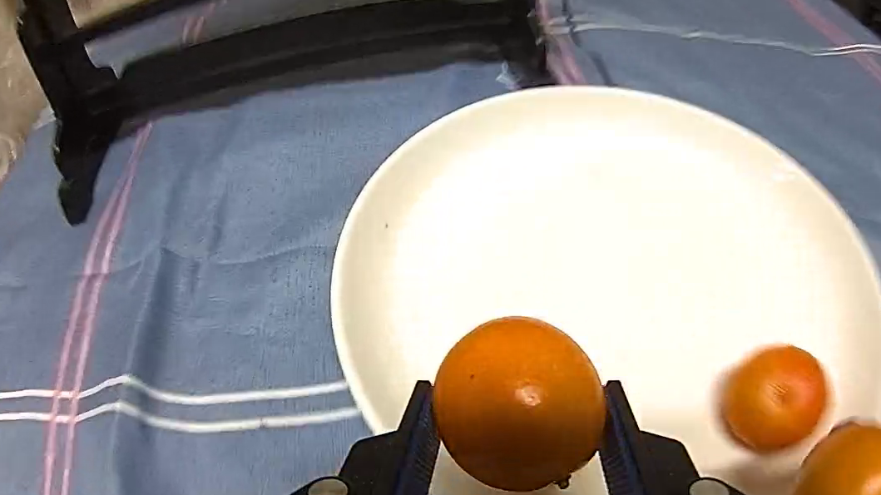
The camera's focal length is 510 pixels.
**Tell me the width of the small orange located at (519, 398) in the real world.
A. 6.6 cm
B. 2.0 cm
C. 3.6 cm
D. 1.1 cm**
C. 3.6 cm

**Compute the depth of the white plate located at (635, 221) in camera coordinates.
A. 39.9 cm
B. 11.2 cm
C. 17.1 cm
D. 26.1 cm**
D. 26.1 cm

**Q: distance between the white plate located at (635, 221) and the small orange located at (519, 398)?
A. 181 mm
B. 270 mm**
A. 181 mm

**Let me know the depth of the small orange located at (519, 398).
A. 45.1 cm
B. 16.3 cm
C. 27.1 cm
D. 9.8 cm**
D. 9.8 cm

